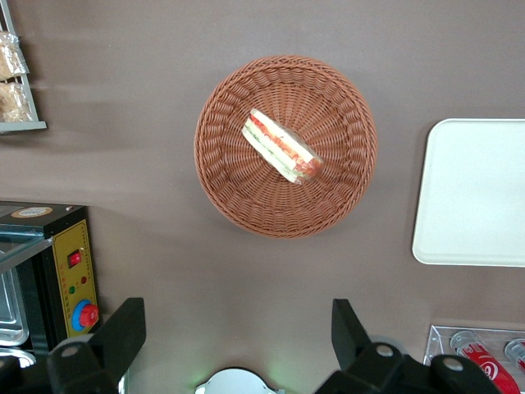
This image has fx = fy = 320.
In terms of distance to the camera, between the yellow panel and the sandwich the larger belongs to the yellow panel.
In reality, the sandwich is 2.3in wide.
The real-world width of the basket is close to 11.4in.
